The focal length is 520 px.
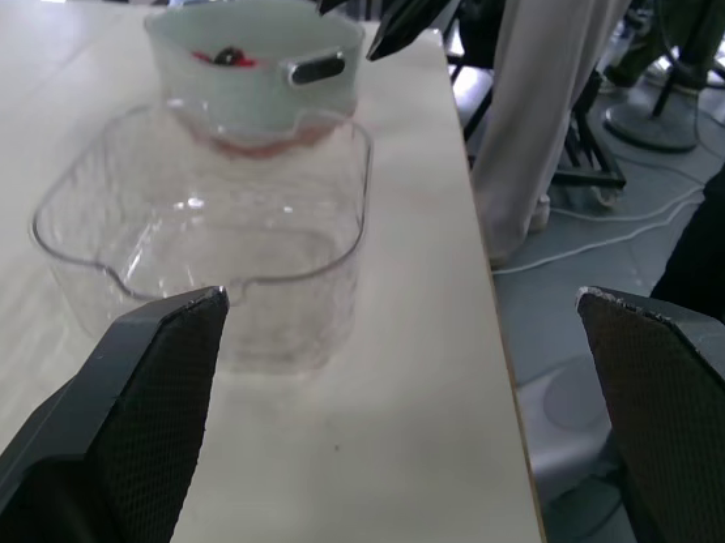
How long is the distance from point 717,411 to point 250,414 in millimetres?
208

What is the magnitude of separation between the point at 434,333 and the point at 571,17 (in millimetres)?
1032

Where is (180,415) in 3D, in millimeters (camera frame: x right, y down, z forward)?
(-27, 22, 76)

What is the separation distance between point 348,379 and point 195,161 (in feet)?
0.711

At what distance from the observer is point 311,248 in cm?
33.1

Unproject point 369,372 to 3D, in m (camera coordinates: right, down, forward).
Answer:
(0.003, 0.052, 0.265)

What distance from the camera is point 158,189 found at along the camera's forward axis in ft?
1.156

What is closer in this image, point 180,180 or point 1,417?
point 1,417

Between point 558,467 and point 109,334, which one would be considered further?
point 558,467

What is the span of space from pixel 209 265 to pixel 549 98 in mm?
1089

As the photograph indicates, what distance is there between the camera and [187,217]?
34.2 cm

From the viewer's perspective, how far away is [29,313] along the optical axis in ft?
0.892

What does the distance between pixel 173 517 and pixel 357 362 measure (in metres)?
0.197

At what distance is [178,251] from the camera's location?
1.044 feet

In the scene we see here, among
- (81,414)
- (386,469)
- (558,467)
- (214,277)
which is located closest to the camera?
(81,414)

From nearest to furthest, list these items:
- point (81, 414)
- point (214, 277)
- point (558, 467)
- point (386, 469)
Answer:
1. point (81, 414)
2. point (386, 469)
3. point (214, 277)
4. point (558, 467)

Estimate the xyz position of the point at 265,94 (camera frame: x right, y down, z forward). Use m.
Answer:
(-0.071, -0.129, 0.373)

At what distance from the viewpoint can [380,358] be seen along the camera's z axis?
0.894 feet

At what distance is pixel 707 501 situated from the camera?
0.066 meters

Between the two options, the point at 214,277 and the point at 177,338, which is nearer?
the point at 177,338

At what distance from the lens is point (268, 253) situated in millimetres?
324

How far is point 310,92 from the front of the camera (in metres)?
0.397
